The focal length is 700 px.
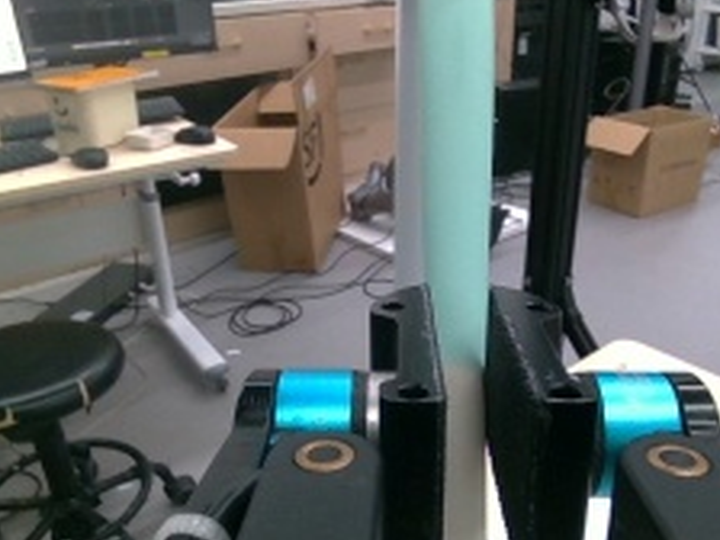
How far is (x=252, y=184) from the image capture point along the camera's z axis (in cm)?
235.0

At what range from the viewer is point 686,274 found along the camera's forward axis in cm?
236.1

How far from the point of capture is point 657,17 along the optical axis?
396.6cm

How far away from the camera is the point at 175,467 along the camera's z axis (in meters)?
1.552

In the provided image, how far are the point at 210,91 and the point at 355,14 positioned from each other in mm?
651

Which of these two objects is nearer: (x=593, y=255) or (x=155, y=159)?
(x=155, y=159)

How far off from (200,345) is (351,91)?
1.456m

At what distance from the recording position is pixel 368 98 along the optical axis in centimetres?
299.6

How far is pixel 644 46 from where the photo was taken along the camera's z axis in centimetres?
350.5

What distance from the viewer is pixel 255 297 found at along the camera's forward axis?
7.578ft

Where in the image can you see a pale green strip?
(454, 155)

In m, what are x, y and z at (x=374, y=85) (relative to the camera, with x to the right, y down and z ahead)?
(0.064, -0.773, 2.996)

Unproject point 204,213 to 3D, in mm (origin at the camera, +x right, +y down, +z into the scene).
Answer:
(-599, -212, 2748)

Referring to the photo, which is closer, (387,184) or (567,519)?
(567,519)

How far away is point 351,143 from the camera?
117.88 inches

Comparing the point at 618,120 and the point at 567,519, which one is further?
the point at 618,120

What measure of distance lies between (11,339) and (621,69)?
3358mm

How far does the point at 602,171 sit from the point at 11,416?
8.185ft
